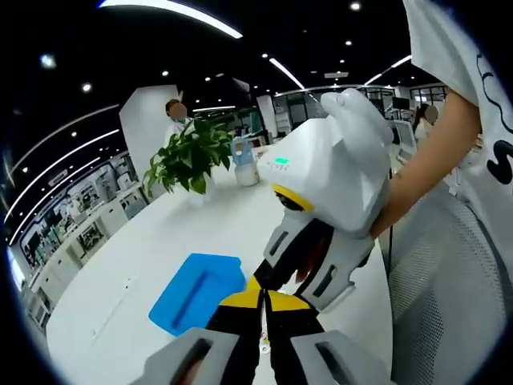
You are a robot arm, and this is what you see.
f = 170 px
the white jug-like vessel width (real)	8.7 cm
the white jug-like vessel real-world length	21.4 cm
viewer distance to the white jug-like vessel	67.8 cm
